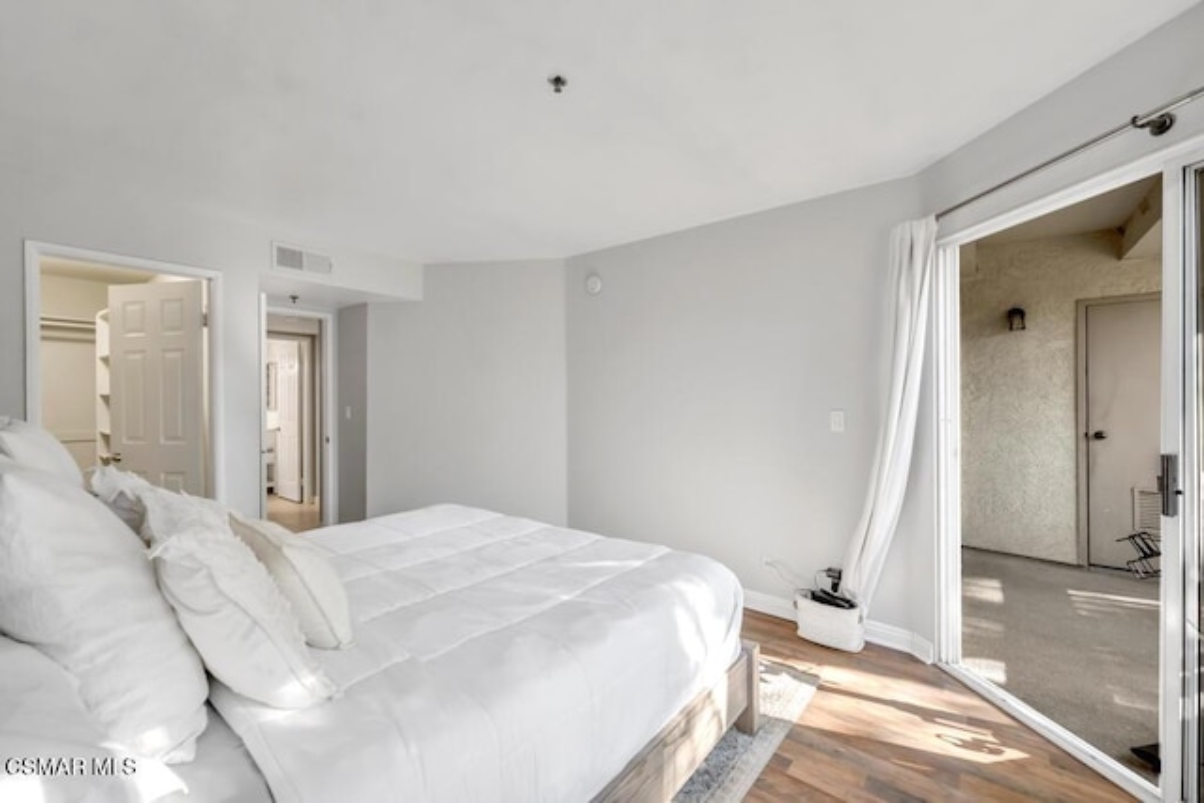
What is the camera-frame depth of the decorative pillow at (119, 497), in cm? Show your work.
Edge pixels: (91, 473), (145, 523)
Actual size across the view ~ 20.5 cm
Size in pixels = sqrt((145 - 91)**2 + (523 - 473)**2) = 74 px
Focal length ~ 520 px
Distance from the camera = focal length * actual size / size in pixels = 520 * 20.5 / 74 = 144.1 cm
